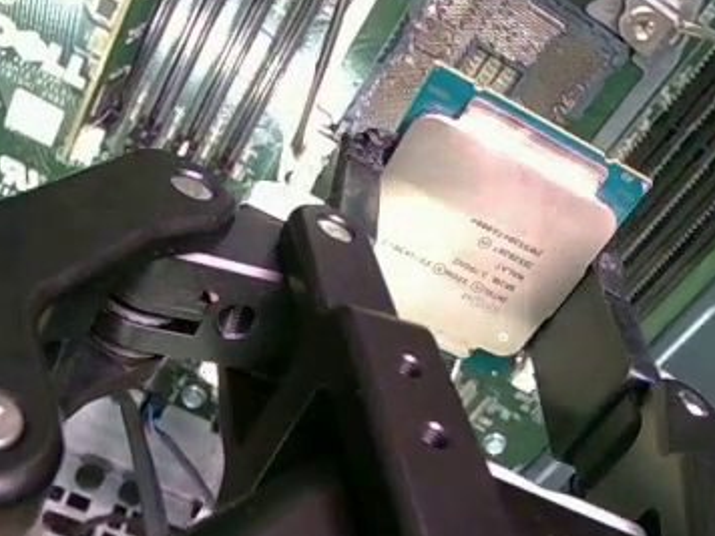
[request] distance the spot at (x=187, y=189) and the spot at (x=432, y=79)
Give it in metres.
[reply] Roughly 0.054 metres.
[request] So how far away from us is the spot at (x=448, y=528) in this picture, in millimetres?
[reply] I'd say 67 millimetres.
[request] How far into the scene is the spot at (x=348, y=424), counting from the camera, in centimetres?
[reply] The camera is 8.0 centimetres from the spot at (x=348, y=424).
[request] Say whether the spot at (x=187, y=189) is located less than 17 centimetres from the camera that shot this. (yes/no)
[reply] yes
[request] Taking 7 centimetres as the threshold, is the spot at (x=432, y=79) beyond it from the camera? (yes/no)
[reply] yes
